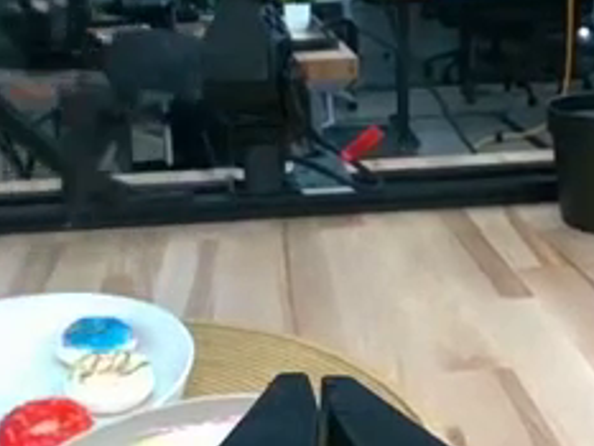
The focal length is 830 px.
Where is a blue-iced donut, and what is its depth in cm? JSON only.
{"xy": [98, 335], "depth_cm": 49.8}
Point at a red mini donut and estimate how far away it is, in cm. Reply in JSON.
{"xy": [47, 421], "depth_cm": 40.7}
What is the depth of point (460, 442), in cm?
41.0
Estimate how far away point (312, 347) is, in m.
0.514
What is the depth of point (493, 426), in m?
0.421
